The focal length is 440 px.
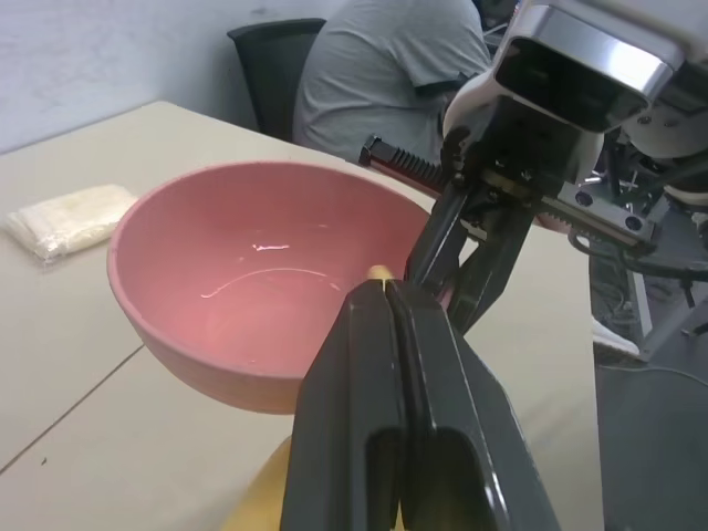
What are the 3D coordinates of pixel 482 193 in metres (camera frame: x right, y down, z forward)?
(0.047, -0.027, 0.157)

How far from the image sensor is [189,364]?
120 millimetres

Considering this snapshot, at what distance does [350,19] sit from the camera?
0.83m

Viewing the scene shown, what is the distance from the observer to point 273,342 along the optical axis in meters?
0.19

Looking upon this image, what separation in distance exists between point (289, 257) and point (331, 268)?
0.02 meters

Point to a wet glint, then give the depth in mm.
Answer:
[261, 276], 213 mm

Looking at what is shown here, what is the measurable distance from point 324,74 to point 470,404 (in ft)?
2.89

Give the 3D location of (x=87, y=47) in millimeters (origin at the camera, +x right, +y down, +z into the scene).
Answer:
(-409, -340, 662)

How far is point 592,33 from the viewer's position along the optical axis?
110 millimetres

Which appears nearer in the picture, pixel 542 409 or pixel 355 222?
pixel 355 222

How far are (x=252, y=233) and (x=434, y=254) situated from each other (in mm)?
102

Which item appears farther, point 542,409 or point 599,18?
point 542,409

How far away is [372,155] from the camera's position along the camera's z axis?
7.85 inches

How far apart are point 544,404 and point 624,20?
12.82 inches

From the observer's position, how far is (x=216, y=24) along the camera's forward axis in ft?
2.77

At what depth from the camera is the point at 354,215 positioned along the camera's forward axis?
21.3 cm

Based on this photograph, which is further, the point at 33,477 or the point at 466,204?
the point at 33,477

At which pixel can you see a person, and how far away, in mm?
(388, 65), 827 mm

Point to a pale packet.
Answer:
(65, 216)

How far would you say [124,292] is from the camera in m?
0.13
